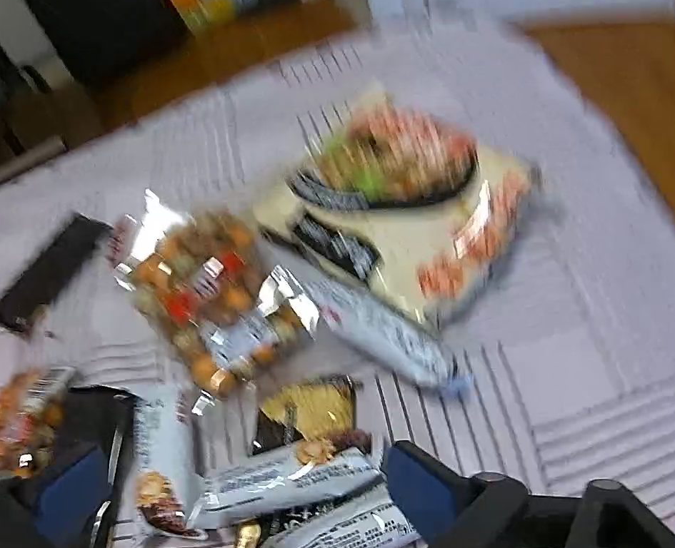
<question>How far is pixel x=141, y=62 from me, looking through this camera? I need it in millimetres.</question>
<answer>1493 mm.</answer>
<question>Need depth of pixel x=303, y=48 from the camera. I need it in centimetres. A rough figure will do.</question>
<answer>140 cm.</answer>
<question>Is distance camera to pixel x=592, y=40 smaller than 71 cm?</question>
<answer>No.</answer>
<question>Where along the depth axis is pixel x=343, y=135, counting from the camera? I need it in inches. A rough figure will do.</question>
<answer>15 in.</answer>
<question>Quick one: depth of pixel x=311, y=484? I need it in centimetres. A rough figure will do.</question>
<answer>23 cm.</answer>
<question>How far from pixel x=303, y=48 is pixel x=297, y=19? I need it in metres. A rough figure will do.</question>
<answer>0.19 m.</answer>
